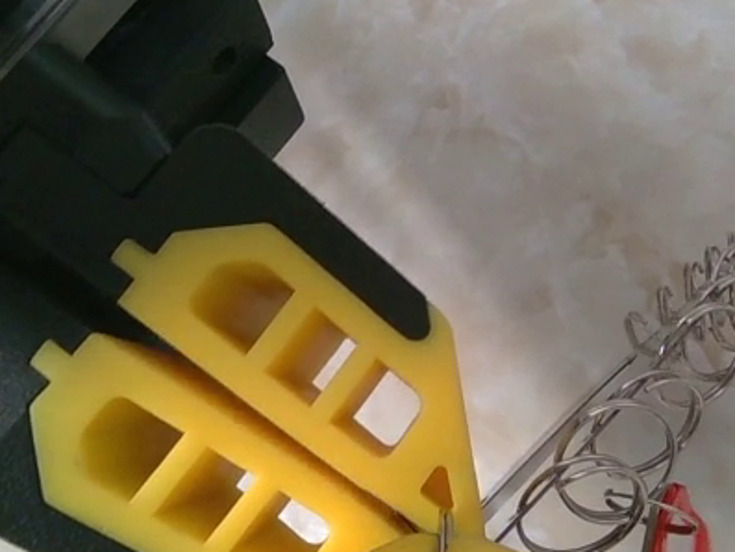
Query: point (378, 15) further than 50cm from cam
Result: No.
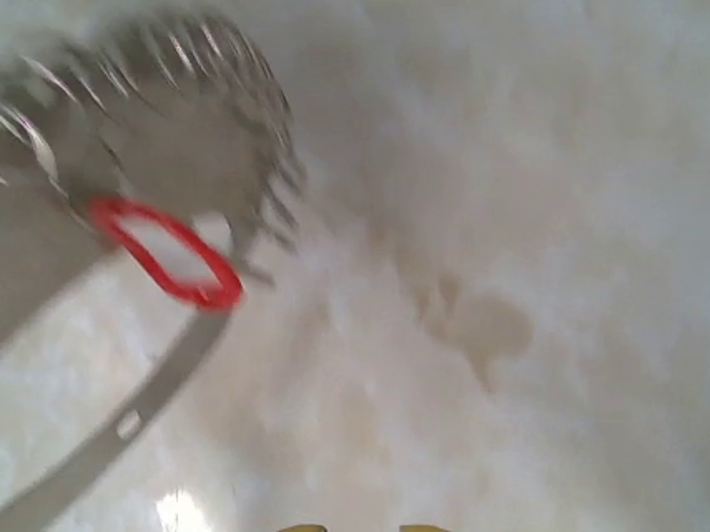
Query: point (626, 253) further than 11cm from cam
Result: Yes.
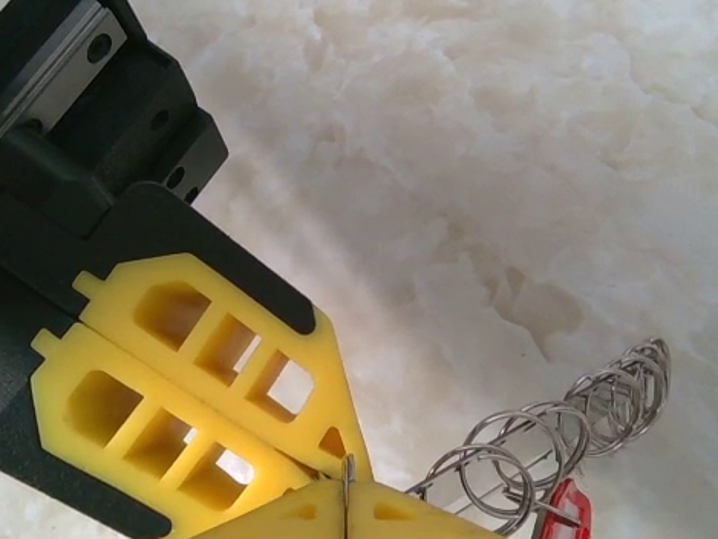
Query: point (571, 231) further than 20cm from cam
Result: Yes.
